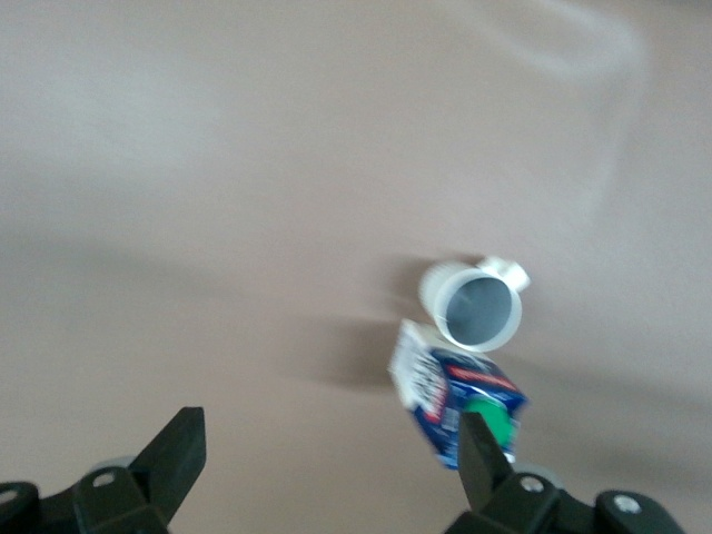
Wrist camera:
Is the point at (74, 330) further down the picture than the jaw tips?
no
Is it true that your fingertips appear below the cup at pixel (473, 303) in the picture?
yes
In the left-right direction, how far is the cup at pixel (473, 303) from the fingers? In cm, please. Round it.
right 15
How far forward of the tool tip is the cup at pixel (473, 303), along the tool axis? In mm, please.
354
